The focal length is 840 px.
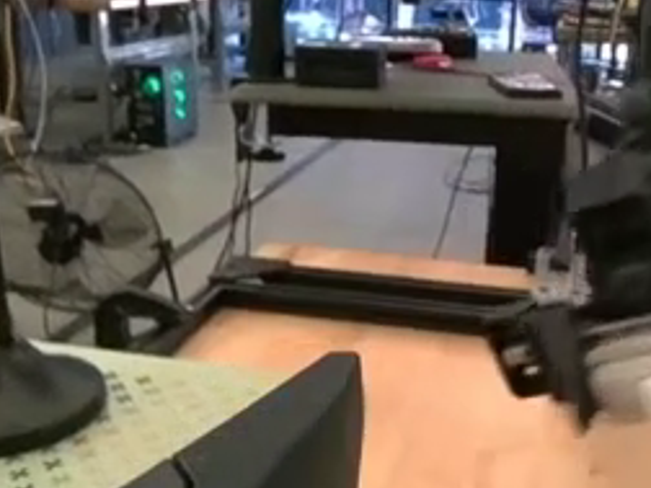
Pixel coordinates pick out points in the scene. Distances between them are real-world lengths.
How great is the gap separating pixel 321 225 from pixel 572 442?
10.181ft

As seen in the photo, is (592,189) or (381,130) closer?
(592,189)

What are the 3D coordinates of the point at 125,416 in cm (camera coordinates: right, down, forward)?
(-7.7, 6.8, 34.6)

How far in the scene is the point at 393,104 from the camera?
1068mm

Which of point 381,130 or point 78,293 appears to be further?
point 78,293

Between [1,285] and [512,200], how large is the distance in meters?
0.829

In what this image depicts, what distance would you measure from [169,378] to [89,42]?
5.056 metres

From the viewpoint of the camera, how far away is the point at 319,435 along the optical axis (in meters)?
0.086

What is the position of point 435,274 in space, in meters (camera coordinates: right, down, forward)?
(0.114, 0.031, 0.848)

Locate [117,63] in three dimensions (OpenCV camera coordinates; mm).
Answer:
(-1172, -1046, 5056)

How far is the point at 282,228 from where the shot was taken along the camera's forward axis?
361.8 cm

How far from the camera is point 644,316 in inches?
16.72

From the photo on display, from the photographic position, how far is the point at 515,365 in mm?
479

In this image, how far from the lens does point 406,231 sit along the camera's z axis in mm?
3564

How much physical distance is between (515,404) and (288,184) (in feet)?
12.057

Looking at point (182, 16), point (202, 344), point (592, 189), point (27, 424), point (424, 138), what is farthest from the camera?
point (182, 16)

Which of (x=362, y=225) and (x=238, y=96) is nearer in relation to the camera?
(x=238, y=96)

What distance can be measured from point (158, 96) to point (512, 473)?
470.1cm

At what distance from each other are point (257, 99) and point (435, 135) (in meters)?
0.234

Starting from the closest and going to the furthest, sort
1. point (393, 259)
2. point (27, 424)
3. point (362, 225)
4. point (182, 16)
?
point (27, 424) < point (393, 259) < point (362, 225) < point (182, 16)

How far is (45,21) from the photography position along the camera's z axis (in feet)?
16.101

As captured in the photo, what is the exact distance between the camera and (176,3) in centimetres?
567.7

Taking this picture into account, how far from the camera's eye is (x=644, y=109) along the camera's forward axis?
46.4 cm
